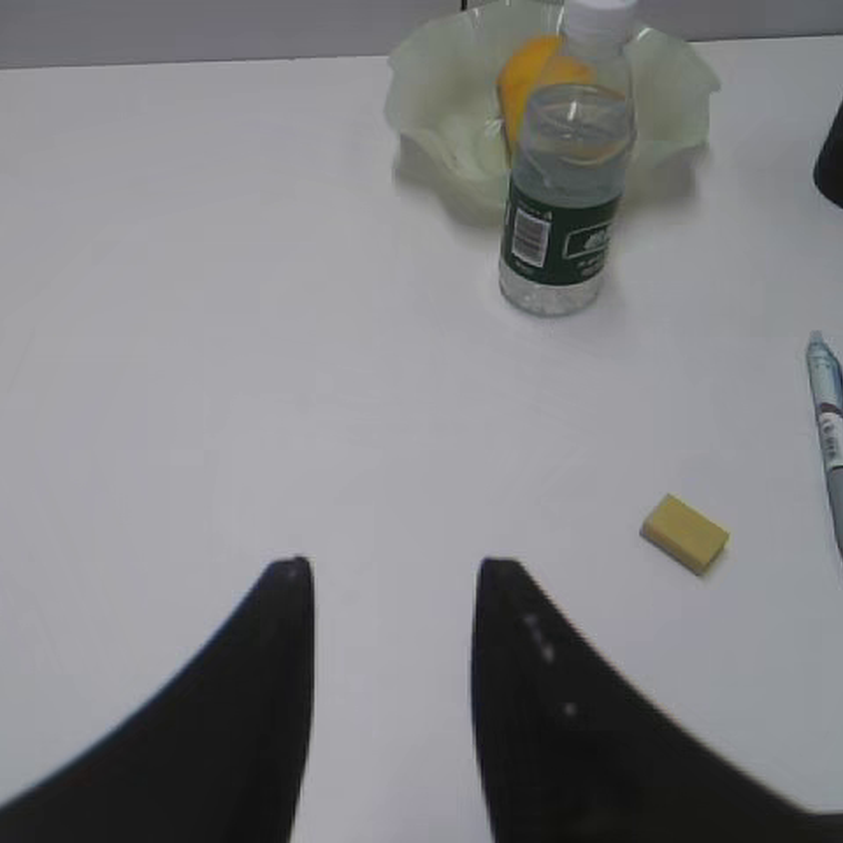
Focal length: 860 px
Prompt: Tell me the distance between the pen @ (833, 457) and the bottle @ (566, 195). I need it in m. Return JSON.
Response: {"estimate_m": 0.178}

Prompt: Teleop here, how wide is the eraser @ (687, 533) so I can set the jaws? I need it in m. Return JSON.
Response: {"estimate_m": 0.023}

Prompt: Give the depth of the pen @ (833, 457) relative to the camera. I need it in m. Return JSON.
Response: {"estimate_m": 0.413}

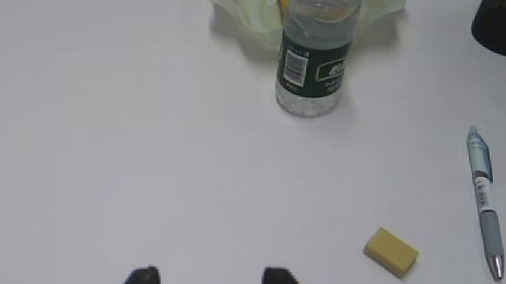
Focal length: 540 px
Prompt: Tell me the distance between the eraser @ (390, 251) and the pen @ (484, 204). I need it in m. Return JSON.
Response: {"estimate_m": 0.091}

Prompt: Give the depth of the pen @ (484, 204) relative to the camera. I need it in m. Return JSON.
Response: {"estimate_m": 0.412}

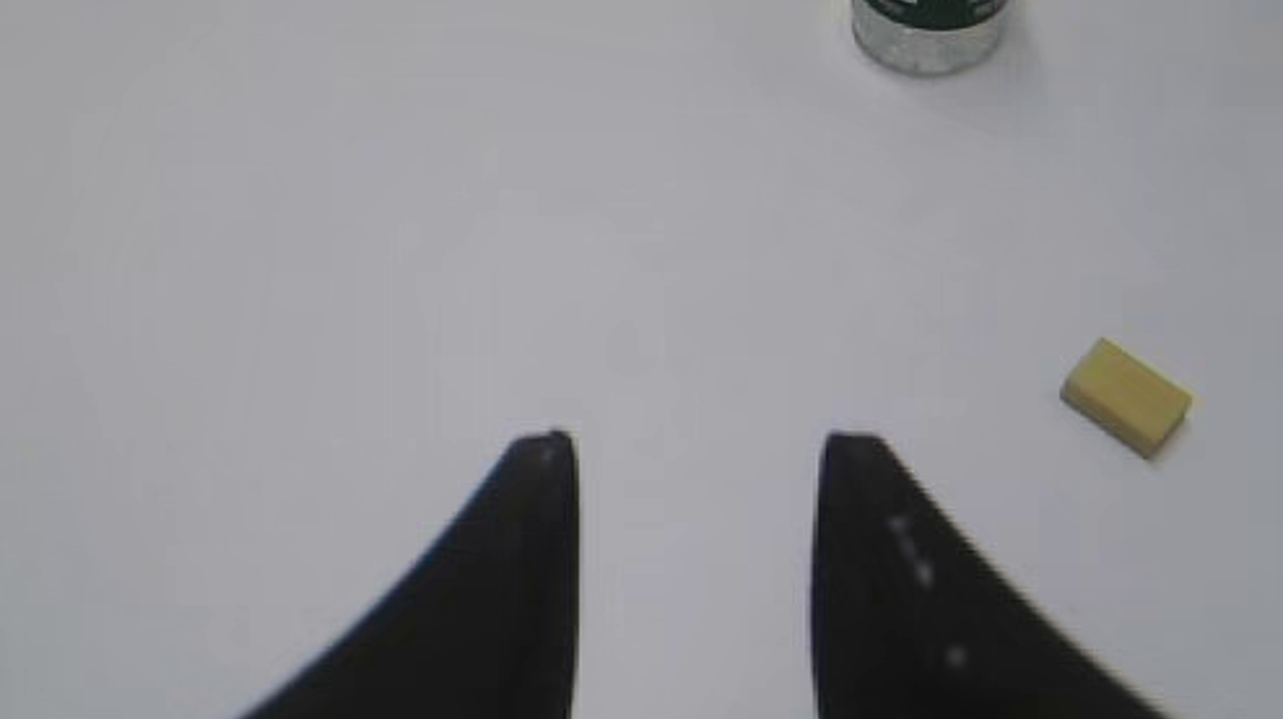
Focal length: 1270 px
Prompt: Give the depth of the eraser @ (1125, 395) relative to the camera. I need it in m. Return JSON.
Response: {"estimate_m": 0.385}

